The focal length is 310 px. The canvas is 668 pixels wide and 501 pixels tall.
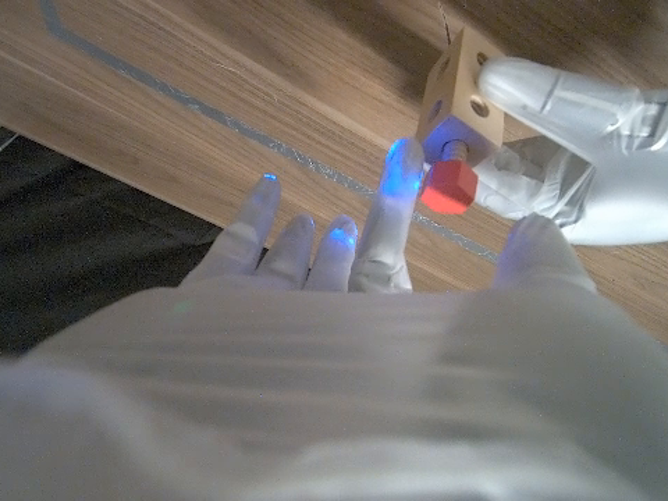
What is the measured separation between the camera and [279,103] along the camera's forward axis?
1.159 ft

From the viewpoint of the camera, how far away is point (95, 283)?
0.50m

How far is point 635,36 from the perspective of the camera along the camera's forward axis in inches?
9.29

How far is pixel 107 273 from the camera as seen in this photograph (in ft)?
1.68

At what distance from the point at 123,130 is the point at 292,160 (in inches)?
10.17

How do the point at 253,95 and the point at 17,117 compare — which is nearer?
the point at 253,95

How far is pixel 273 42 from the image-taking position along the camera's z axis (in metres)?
0.30

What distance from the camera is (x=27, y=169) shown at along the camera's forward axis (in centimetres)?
53.1

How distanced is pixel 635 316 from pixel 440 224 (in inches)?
13.82

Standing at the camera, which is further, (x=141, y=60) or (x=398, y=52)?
(x=141, y=60)

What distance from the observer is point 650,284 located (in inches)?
16.66

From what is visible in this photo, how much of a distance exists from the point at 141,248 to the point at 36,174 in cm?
20.3

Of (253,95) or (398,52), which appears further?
(253,95)

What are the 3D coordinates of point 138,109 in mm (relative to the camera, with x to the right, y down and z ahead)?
(-256, -171, 415)

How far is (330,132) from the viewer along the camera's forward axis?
367 mm

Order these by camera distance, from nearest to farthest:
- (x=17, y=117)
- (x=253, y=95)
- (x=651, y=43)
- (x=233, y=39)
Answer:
(x=651, y=43), (x=233, y=39), (x=253, y=95), (x=17, y=117)

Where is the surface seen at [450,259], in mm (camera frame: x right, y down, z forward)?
(185, 14, 494)

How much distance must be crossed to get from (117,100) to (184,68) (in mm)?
133

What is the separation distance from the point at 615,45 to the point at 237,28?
317 mm

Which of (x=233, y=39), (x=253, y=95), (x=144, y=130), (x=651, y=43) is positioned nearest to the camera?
(x=651, y=43)

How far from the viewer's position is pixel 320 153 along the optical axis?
394 mm

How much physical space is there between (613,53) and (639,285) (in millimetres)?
336

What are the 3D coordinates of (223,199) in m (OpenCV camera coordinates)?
(-0.185, -0.078, 0.525)
